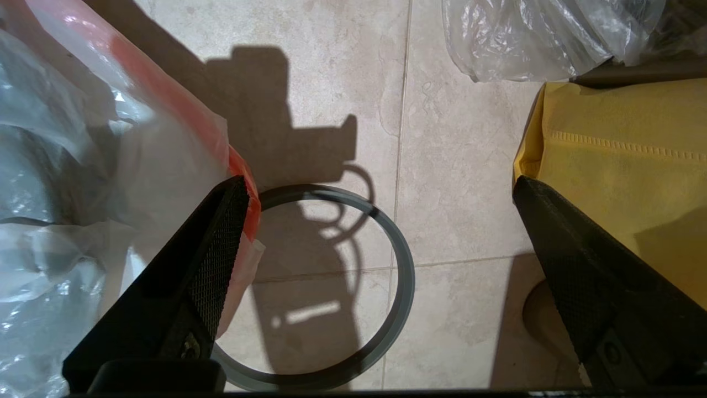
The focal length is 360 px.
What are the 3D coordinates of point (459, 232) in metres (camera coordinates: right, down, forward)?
(0.132, 0.044, 0.450)

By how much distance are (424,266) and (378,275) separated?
61 millimetres

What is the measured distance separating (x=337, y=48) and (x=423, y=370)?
0.430 metres

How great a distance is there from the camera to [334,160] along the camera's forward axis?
1.248 feet

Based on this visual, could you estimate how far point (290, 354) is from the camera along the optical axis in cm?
43.4

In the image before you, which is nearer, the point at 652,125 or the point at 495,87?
the point at 652,125

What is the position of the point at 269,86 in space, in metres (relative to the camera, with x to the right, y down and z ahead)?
(-0.082, -0.107, 0.342)

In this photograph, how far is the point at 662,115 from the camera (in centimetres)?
29.4

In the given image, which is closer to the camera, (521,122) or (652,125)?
(652,125)

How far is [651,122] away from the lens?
0.991 feet

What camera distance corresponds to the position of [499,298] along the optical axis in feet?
1.631

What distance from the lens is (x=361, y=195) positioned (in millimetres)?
399

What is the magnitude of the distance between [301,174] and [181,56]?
153mm

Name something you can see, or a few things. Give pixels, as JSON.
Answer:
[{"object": "hoop", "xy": [405, 265]}]

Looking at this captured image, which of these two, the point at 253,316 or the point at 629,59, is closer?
the point at 629,59

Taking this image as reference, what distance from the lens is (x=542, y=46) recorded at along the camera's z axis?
0.352 metres

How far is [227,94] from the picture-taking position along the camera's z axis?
1.100ft

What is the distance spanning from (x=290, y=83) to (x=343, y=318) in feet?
0.924
